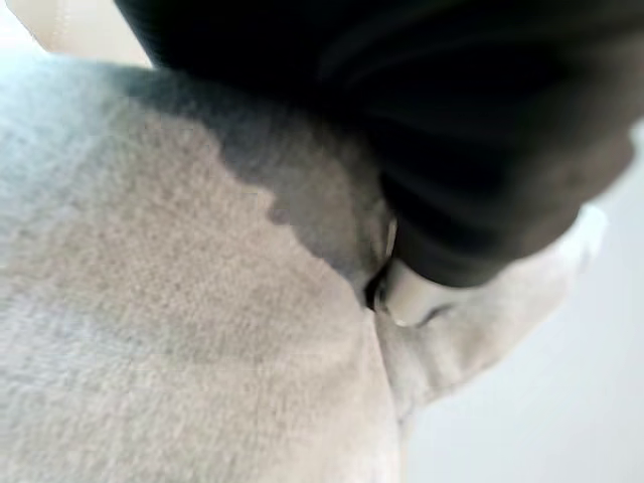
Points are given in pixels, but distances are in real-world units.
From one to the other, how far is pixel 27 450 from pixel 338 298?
7.5 centimetres

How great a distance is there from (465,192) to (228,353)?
0.061 metres

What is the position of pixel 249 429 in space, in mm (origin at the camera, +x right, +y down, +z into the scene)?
(-18, 38, 71)

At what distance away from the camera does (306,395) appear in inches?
3.13

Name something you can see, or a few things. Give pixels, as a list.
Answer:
- grey fabric (181, 332)

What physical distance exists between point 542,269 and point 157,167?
125 millimetres

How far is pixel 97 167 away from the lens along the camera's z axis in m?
0.077

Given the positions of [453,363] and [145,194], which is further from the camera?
[453,363]

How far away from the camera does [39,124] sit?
7.4cm

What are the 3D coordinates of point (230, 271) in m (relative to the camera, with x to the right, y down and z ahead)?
(-0.023, 0.003, 0.077)

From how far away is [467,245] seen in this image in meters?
0.073

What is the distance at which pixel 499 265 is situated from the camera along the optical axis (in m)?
0.078

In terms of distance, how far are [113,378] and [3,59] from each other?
0.263 feet

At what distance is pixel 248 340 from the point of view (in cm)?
7.3

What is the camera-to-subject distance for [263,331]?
0.242 feet

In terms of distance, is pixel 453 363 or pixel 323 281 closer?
pixel 323 281

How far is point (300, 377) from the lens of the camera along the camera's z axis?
0.078m
